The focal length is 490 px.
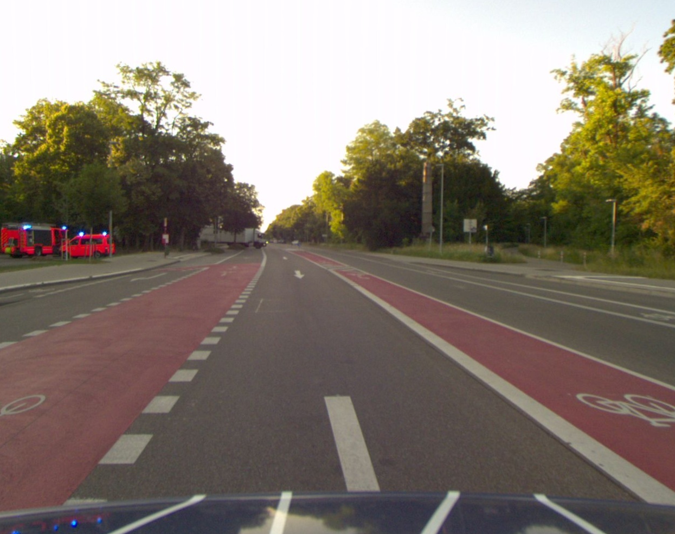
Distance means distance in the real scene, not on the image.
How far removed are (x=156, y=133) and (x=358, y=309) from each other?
154 ft

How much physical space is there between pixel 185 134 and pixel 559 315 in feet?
176

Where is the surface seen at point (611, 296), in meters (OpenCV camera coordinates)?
(8.57, 0.89, 16.81)

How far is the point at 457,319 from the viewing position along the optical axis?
1084 centimetres

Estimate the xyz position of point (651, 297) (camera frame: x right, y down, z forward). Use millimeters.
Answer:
(9830, 933, 16910)

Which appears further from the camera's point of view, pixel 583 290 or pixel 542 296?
pixel 583 290

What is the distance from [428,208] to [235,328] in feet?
192

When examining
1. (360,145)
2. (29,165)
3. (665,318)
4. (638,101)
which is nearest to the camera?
(665,318)

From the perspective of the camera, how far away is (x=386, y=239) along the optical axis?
68.4 metres

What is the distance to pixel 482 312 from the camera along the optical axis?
1196 centimetres

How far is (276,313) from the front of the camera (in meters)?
11.2

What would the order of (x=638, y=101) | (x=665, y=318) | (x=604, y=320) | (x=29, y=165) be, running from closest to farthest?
(x=604, y=320) → (x=665, y=318) → (x=638, y=101) → (x=29, y=165)

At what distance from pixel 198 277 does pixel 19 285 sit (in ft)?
23.2

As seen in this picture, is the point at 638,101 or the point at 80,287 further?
the point at 638,101

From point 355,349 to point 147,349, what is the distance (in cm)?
321

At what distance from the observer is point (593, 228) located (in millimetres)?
40472

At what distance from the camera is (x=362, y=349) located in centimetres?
758

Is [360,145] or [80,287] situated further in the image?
[360,145]

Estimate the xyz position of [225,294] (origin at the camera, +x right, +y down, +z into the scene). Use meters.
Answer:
(-3.49, 0.84, 14.75)

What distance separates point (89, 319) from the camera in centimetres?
1032

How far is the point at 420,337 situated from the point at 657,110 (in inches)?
2322

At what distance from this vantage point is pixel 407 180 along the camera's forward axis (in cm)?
7073

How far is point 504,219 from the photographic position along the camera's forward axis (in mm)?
63685
